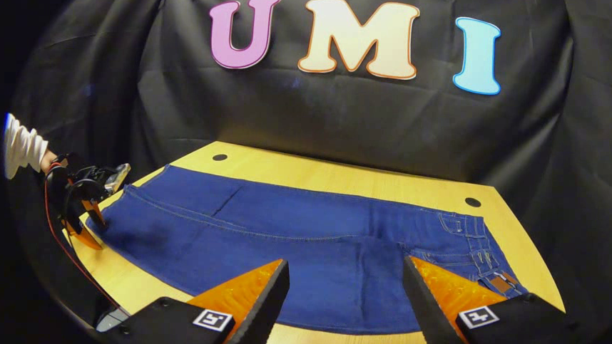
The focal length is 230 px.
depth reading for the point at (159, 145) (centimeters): 80
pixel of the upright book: No upright book in view
